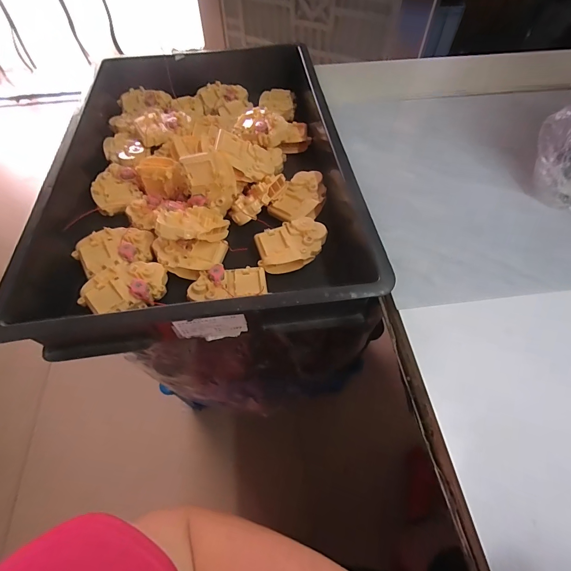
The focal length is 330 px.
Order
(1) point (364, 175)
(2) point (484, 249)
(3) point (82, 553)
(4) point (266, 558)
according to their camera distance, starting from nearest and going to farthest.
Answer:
(3) point (82, 553) < (4) point (266, 558) < (2) point (484, 249) < (1) point (364, 175)

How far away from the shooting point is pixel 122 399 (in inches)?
40.41

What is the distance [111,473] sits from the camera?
0.925m

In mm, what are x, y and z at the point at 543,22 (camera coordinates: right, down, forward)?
(1369, -1394, 1755)

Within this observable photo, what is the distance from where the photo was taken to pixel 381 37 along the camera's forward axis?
149.2cm

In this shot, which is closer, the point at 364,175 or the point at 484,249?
the point at 484,249

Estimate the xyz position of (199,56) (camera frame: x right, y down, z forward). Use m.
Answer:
(-0.169, -0.452, 0.654)

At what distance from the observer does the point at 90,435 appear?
98.1 centimetres

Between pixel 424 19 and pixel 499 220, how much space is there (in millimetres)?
1414

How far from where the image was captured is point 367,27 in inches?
58.45

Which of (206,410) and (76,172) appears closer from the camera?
(76,172)

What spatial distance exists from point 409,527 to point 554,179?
0.641 metres

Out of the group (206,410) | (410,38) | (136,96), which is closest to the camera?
(136,96)

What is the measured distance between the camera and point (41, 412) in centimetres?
100.8

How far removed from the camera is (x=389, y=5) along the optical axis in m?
1.402

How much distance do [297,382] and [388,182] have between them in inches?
14.60

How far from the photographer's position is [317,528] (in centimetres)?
83.4

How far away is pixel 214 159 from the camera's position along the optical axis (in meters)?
0.448

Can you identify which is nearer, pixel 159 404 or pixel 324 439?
pixel 324 439

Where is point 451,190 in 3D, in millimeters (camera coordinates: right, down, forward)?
(233, -134, 465)

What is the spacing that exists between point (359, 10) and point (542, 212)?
4.908ft

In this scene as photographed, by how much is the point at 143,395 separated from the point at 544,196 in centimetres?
107.2

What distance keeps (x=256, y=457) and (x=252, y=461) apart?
0.018 meters
